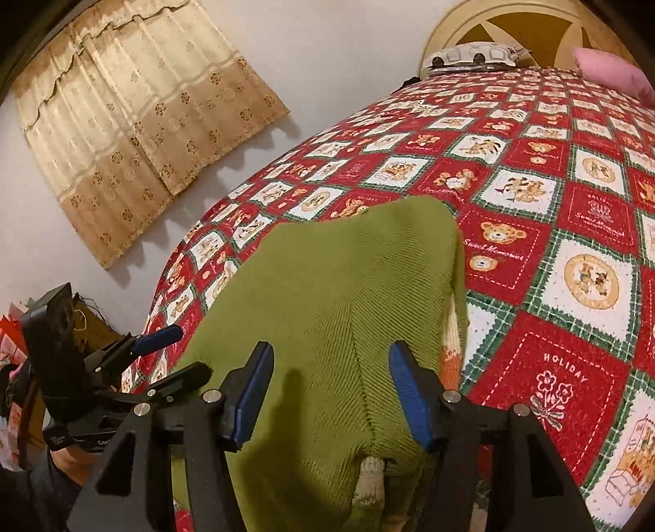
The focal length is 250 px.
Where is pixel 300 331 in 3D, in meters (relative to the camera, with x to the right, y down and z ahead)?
(-0.019, 0.031, 0.157)

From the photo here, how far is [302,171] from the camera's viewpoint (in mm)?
542

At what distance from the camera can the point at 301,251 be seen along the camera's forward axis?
0.711 feet

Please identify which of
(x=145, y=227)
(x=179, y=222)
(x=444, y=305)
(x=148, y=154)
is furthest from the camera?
(x=179, y=222)

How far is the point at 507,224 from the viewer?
0.176 metres

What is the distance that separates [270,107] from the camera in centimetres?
129.7

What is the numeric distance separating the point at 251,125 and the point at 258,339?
62.66 inches

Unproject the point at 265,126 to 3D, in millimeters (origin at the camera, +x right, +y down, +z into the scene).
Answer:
(-413, -996, 1353)

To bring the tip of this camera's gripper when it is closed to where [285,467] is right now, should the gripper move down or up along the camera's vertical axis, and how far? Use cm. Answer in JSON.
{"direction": "down", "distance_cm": 5.9}

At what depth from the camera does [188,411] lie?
64 mm

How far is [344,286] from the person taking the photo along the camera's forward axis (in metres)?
0.164

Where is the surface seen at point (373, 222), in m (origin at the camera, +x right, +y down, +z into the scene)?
(0.034, -0.046, 0.188)

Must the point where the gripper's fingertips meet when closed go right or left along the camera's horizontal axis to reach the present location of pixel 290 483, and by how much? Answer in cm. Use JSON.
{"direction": "left", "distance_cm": 2.1}

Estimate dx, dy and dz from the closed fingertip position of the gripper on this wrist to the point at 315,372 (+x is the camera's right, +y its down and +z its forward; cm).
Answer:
(-0.9, 1.4, 0.4)

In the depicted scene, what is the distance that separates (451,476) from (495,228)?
0.202m

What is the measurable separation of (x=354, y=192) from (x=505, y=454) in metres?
0.338

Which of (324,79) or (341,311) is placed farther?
(324,79)

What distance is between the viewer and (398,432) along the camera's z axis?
93mm

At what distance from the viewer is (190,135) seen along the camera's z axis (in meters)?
1.100

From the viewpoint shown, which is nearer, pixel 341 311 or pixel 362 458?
pixel 362 458

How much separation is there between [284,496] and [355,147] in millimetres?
555

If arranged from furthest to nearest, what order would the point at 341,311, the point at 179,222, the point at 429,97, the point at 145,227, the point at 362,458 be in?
the point at 179,222 → the point at 145,227 → the point at 429,97 → the point at 341,311 → the point at 362,458

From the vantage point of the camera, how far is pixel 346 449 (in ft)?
0.320

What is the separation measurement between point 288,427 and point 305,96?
1.934 meters

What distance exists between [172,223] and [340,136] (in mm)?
1212

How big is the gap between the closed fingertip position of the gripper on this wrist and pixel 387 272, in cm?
5.9
